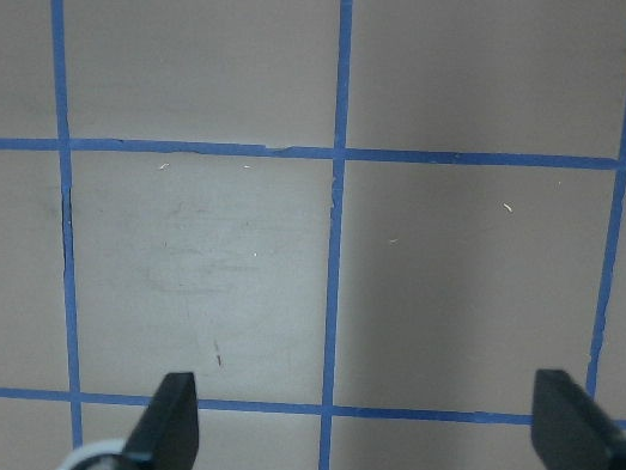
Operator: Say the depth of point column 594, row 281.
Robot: about 49 cm
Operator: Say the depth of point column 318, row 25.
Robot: about 46 cm
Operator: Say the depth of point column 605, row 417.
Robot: about 12 cm
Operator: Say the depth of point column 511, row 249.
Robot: about 48 cm
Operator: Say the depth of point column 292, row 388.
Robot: about 52 cm
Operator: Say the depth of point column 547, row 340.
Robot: about 50 cm
